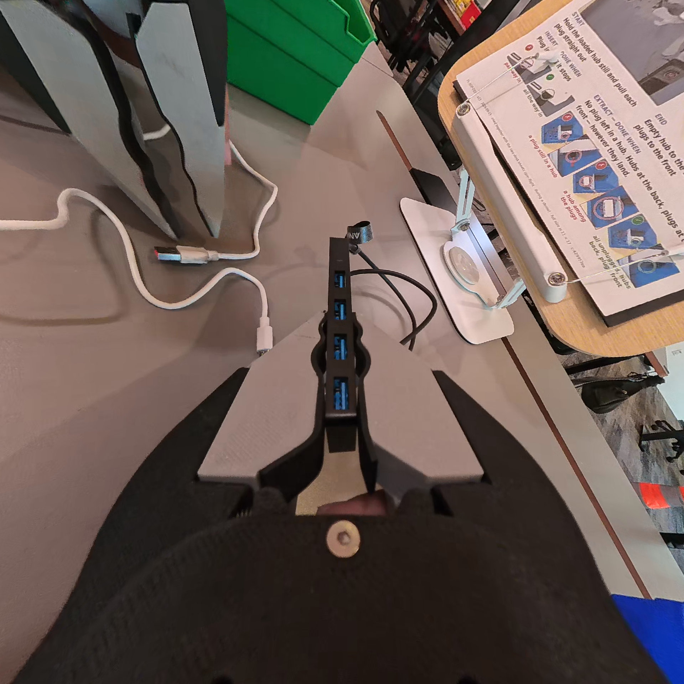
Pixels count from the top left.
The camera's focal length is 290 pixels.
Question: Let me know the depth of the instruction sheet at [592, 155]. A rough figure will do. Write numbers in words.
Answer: two hundred forty-nine millimetres

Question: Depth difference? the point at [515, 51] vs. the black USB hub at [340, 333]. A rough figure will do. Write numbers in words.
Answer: one hundred sixty-eight millimetres

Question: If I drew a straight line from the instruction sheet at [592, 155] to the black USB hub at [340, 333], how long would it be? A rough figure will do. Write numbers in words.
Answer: three hundred one millimetres

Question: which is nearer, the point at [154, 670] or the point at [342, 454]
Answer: the point at [154, 670]

